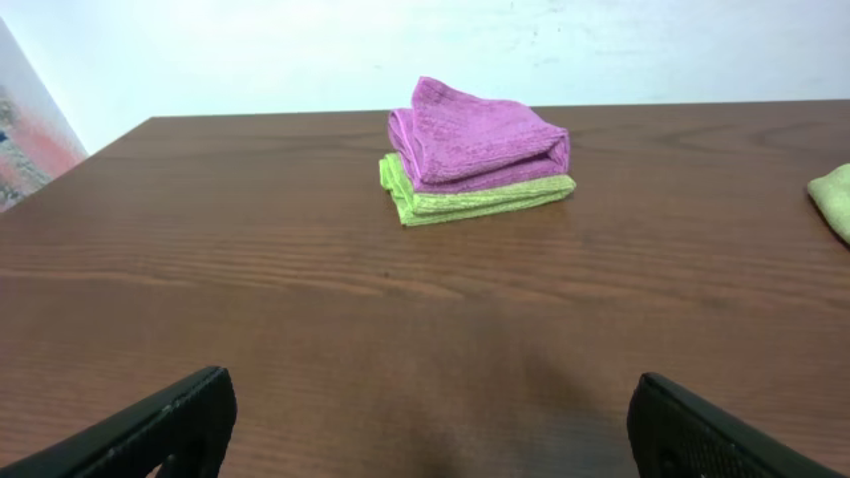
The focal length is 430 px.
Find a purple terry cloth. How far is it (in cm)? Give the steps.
Pixel: (476, 145)
Edge pixels: (389, 133), (567, 142)
Span in pixels = sqrt((567 - 389)^2 + (142 - 133)^2) = 178 px
True span ≈ 15.9 cm
Depth = focal length * true span / span in pixels = 430 * 15.9 / 178 = 38.4 cm
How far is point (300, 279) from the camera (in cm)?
34.8
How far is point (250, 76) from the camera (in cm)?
63.6
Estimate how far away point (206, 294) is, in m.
0.344
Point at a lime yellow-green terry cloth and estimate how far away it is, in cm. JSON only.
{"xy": [426, 207], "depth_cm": 37.0}
